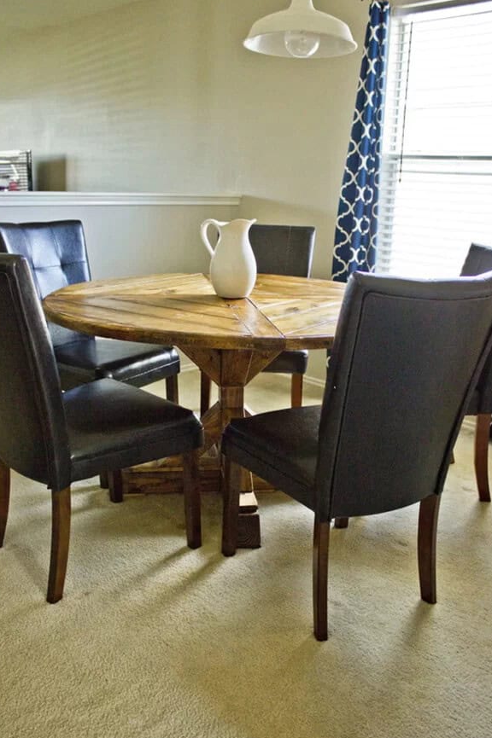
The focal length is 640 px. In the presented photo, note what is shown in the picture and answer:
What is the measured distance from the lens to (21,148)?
581cm

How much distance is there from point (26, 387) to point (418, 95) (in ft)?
8.15

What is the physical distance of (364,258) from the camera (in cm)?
331

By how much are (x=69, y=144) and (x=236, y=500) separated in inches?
165

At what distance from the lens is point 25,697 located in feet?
4.62

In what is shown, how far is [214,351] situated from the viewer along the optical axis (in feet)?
6.78

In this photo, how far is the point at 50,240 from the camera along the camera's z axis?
2.60 meters

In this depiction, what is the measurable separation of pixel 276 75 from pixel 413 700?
3.27 m

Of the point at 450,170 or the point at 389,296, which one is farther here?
the point at 450,170

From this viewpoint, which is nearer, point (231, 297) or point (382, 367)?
point (382, 367)

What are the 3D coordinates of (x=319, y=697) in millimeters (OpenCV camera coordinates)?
(163, 734, 1434)

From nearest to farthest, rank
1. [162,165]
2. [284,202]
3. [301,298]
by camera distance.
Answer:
[301,298], [284,202], [162,165]

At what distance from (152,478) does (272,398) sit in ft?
3.92

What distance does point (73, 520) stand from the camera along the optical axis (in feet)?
7.13

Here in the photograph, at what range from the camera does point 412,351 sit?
1.38m

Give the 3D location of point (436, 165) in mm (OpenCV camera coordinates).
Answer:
(919, -982, 3095)

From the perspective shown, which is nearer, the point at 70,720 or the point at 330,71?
the point at 70,720

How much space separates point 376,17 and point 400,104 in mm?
412

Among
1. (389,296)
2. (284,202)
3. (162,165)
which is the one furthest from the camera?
(162,165)

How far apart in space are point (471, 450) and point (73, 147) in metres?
3.95

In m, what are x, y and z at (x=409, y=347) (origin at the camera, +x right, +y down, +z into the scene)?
(0.35, -0.05, 1.38)

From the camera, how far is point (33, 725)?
52.7 inches

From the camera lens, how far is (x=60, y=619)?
1.67 meters
